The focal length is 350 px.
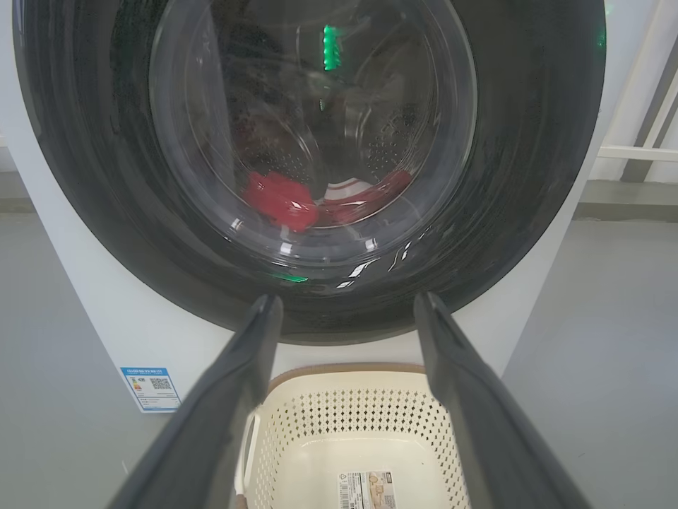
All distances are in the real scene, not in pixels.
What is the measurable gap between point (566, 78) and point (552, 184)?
90mm

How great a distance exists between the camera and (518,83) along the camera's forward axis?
0.995 ft

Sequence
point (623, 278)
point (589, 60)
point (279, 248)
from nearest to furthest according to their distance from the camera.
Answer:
point (589, 60) < point (279, 248) < point (623, 278)

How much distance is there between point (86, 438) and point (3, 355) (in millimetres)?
258

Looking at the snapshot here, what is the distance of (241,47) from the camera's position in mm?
321

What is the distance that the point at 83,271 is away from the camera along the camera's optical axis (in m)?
0.39

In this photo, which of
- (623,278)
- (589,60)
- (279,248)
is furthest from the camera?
(623,278)

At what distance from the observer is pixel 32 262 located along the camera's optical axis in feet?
2.59

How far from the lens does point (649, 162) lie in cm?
124.5

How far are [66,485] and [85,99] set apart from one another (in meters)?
0.48

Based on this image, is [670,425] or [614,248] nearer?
[670,425]

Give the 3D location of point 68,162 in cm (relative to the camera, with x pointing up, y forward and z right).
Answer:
(7.5, 28.2, -21.9)

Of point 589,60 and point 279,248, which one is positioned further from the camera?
point 279,248

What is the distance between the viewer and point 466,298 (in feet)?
1.25

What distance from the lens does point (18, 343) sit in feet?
1.99

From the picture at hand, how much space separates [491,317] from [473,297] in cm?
8.6

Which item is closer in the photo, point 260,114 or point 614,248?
point 260,114

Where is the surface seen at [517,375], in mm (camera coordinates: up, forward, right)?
(-234, 639, 344)

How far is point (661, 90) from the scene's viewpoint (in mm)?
1099

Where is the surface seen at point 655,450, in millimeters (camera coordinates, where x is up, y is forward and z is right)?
(-332, 532, 538)

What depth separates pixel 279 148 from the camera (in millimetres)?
386

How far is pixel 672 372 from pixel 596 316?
18.2 cm

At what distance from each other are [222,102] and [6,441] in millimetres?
563
